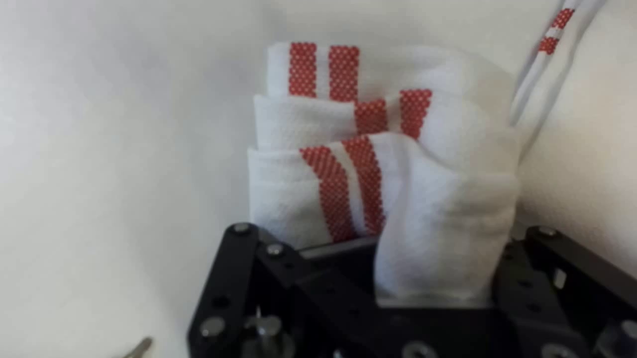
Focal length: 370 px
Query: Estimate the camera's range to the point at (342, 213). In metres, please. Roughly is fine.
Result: Roughly 0.13 m from the viewpoint.
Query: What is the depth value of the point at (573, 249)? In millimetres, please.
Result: That's 117 mm.
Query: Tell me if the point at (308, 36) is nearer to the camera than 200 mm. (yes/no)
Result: yes
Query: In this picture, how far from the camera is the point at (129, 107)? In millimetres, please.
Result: 170 mm, roughly.
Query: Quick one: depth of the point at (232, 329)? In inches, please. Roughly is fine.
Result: Its depth is about 3 in.
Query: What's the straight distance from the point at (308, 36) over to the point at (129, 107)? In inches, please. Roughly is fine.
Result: 4 in
